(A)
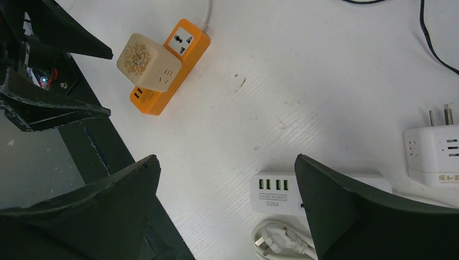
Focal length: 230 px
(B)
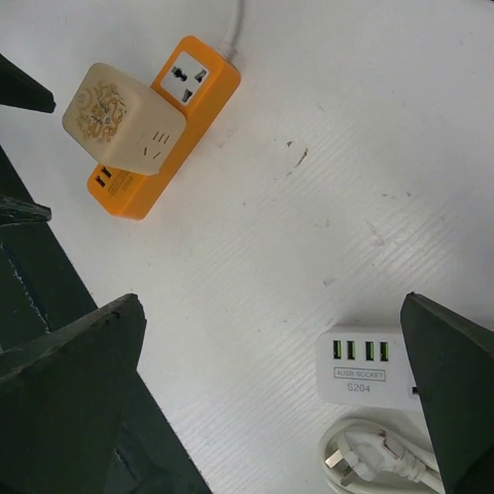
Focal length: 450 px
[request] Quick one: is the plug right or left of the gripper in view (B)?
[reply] left
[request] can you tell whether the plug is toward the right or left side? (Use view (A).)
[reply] left
